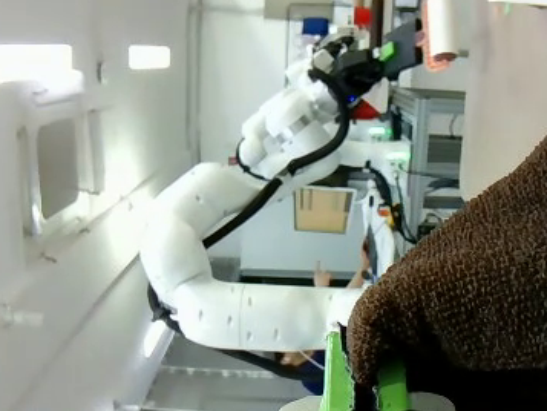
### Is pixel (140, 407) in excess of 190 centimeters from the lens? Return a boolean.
true

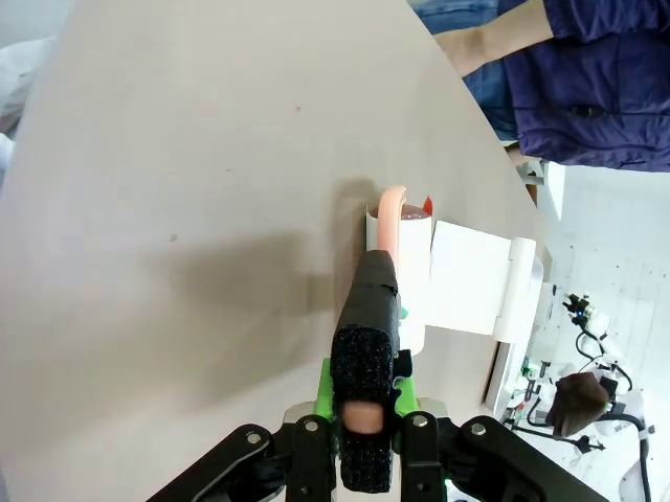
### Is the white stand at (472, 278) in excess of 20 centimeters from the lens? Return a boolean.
true

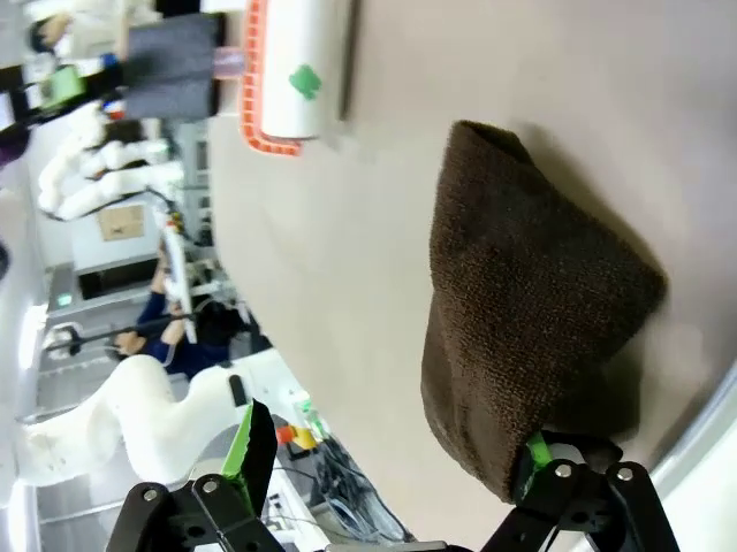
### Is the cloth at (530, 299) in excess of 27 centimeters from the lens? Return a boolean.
false

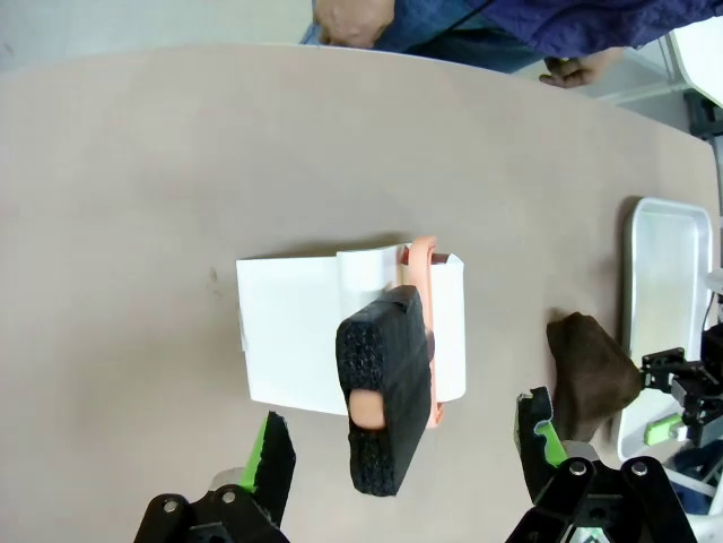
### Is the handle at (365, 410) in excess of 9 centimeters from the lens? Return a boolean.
true

